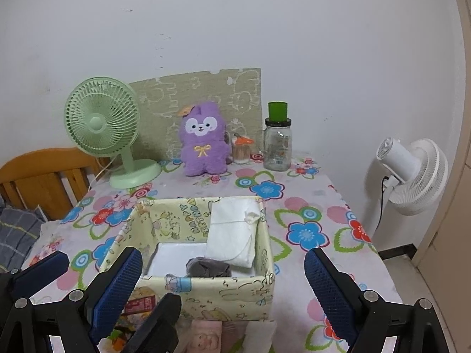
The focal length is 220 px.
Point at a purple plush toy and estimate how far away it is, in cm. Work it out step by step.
Pixel: (203, 140)
Opposite edges: (180, 140), (225, 137)
Size in pixels = √((225 − 180)² + (140 − 137)²) = 45 px
Physical size ≈ 12.9 cm
Distance from the camera = focal length × physical size / size in pixels = 220 × 12.9 / 45 = 63.1 cm
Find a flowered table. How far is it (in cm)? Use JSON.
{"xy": [323, 195], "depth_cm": 48.5}
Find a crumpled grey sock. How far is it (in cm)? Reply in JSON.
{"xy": [206, 266], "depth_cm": 27.2}
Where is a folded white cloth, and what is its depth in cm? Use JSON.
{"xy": [231, 234], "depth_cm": 28.1}
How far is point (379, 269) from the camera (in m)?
0.281
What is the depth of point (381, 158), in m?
0.588
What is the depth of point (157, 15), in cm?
50.0
